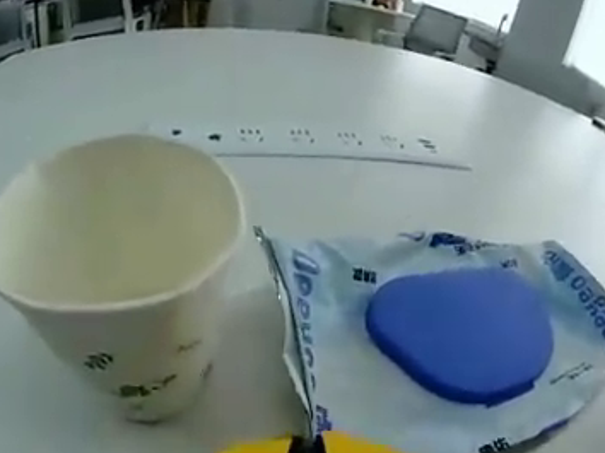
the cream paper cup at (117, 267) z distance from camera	117 mm.
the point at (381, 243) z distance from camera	184 mm.
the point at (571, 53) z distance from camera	1803 mm.
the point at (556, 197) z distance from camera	319 mm.
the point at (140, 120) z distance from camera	292 mm.
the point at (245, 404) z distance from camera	122 mm.
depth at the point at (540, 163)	388 mm.
